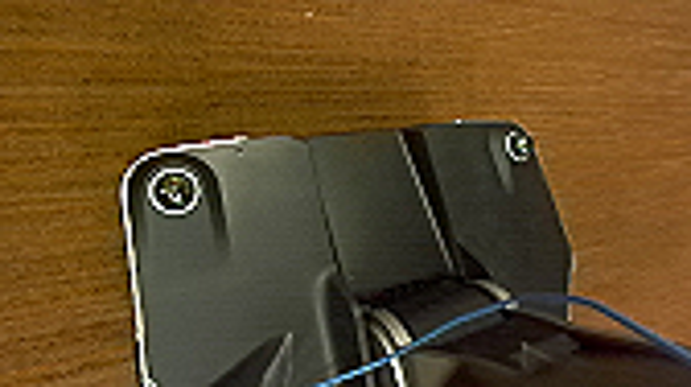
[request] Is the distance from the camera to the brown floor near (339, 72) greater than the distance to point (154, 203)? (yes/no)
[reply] Yes.
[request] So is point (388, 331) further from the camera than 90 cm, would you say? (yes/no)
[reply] No.
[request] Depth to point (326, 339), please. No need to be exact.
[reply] 44 cm.
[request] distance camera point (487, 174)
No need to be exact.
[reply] 61 cm.
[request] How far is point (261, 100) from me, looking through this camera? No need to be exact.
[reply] 71 cm.
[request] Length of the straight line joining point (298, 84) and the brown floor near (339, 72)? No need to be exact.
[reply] 8 cm.
